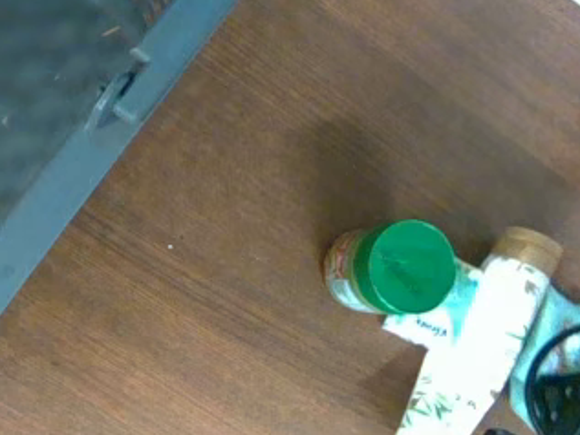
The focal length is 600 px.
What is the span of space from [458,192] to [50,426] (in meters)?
0.387

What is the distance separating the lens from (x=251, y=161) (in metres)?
0.486

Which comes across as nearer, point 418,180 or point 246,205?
point 246,205

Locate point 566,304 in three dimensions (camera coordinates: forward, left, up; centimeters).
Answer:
(52.3, -22.1, -7.2)

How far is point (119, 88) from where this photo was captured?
19.4 cm

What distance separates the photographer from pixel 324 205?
0.502m

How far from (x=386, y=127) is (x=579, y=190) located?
0.192 m

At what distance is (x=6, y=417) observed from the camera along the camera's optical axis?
400mm

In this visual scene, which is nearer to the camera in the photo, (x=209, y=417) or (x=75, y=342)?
(x=75, y=342)

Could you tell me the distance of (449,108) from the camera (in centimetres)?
55.1

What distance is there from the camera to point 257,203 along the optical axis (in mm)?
483

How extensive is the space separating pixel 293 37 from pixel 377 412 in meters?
0.317

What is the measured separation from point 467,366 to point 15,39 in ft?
1.377

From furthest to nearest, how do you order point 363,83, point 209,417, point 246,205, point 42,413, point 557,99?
1. point 557,99
2. point 363,83
3. point 246,205
4. point 209,417
5. point 42,413

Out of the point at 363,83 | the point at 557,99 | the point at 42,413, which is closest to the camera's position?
the point at 42,413

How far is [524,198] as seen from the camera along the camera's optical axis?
0.565 meters

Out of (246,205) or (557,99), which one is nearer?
(246,205)

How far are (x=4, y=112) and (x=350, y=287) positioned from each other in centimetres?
28.0

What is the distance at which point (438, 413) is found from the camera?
472 millimetres

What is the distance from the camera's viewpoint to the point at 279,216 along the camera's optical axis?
48.8 centimetres

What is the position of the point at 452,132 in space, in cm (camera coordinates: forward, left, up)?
(55.0, -13.6, 7.2)

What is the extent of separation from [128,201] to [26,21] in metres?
0.151

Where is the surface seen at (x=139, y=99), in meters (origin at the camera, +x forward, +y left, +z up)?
(0.191, 0.049, 0.038)
